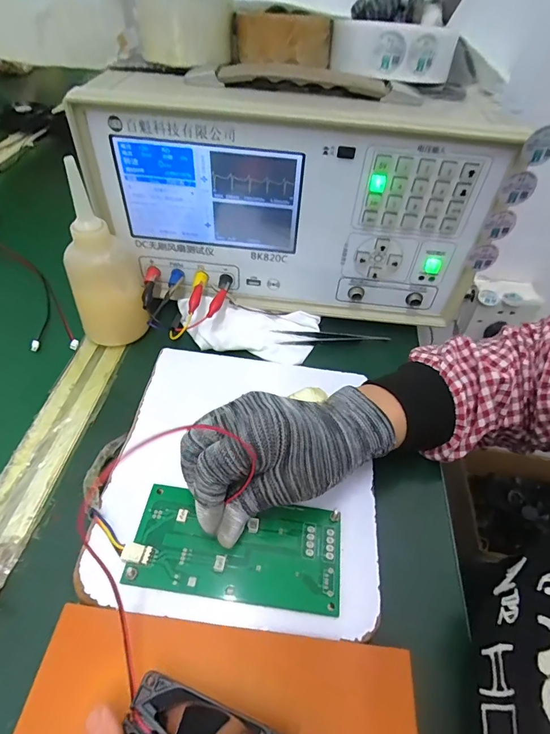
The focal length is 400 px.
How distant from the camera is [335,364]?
0.388 m

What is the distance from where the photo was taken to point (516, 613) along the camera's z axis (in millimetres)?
214

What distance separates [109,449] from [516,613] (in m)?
0.288

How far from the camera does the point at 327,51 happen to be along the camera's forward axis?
1.175 ft

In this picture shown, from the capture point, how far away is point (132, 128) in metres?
0.316

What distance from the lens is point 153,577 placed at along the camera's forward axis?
25.1cm

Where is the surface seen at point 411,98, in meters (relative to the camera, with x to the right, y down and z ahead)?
(0.111, -0.219, 0.327)

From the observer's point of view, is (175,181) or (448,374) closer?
(448,374)

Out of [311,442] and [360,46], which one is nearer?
[311,442]

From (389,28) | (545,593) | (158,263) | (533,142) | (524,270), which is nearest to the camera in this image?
(545,593)

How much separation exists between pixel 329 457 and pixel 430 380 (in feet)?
0.390

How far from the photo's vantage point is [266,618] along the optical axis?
0.795ft

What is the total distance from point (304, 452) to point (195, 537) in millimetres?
97

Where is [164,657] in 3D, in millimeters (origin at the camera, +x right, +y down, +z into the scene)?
(-60, 159, 220)

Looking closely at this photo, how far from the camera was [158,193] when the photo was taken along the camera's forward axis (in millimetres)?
355

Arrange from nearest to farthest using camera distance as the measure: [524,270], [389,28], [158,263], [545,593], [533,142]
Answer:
1. [545,593]
2. [533,142]
3. [389,28]
4. [158,263]
5. [524,270]

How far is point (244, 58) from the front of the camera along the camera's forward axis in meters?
0.352

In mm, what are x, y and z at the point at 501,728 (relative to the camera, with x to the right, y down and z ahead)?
(109, 174, 194)

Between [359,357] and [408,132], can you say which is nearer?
[408,132]

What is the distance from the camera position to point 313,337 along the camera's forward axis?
0.410 meters

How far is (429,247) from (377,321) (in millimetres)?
90

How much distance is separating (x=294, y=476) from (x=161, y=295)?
0.267 meters

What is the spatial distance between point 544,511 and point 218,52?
99.4cm
